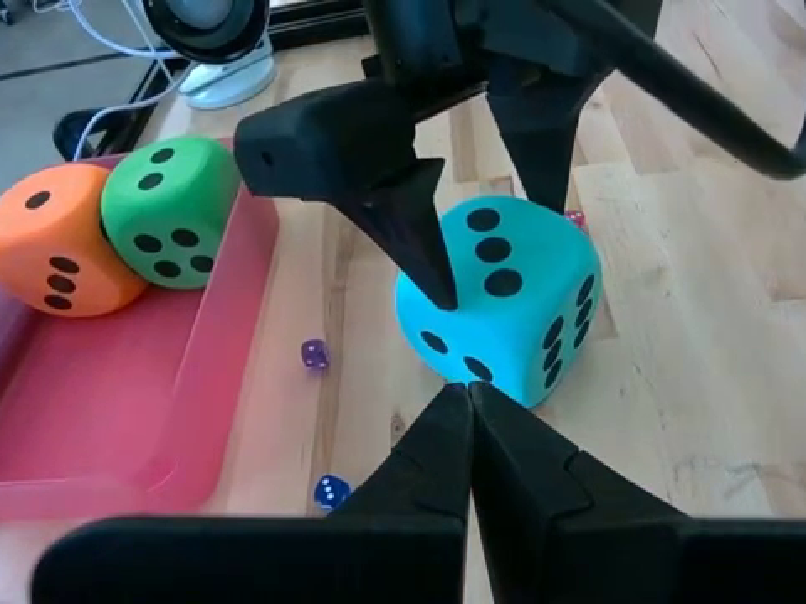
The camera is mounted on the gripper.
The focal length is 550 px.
**Question:** If someone looks at a mirrored copy of this photo, which side, right or left, should they search for the tray at pixel (54,418)?
**Answer:** right

**Question:** Does a leftward nudge carry the bright green die at pixel (173,182) toward the centre or away from the centre of the image?
**Answer:** away from the centre

**Question:** From the camera's angle, does the orange die at pixel (51,259) head right if it's pushed at the bright green die at pixel (173,182)?
**Answer:** yes

**Question:** Suppose a hand passes sideways just in front of the lens, blocking the orange die at pixel (51,259) later than the big dice at pixel (506,341). From which side, right or left, did it enter?
**Answer:** right

**Question:** If the camera's view of one object were obstructed by the other after lining them up, which would be doing the obstructing, the bright green die at pixel (173,182) or the big dice at pixel (506,341)?
**Answer:** the big dice

